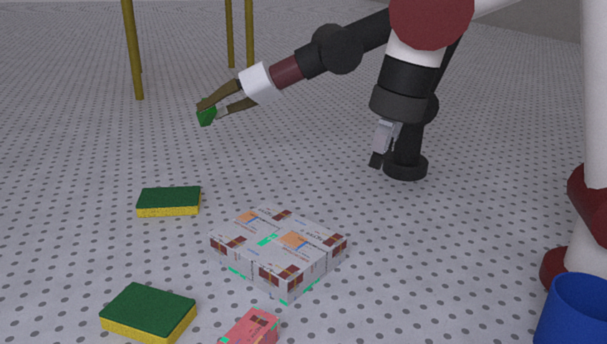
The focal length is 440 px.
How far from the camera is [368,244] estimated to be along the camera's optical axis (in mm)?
755

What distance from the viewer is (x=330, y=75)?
5.949 ft

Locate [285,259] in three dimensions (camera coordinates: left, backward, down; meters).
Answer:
(0.025, -0.639, 0.127)

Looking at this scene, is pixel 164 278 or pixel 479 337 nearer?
pixel 479 337

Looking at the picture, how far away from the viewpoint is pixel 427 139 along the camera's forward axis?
1196 millimetres

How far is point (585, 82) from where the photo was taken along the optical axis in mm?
539

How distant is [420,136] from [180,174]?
1.745ft

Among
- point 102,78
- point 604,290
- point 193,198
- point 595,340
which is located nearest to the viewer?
point 595,340

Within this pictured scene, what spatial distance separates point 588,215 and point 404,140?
42.5cm

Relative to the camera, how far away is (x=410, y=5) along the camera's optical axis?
20.34 inches

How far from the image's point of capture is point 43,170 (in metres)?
0.983

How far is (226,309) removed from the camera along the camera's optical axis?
61.0 cm

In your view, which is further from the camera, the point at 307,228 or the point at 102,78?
the point at 102,78

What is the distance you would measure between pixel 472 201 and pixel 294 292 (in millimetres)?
463

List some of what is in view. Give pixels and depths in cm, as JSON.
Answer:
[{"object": "sponge", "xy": [169, 201], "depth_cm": 81.9}, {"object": "box", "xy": [276, 251], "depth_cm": 65.8}]

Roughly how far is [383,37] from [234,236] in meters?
0.437

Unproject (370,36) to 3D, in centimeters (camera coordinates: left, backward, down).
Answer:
(-11.8, -77.8, -23.9)

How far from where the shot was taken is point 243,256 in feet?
2.118
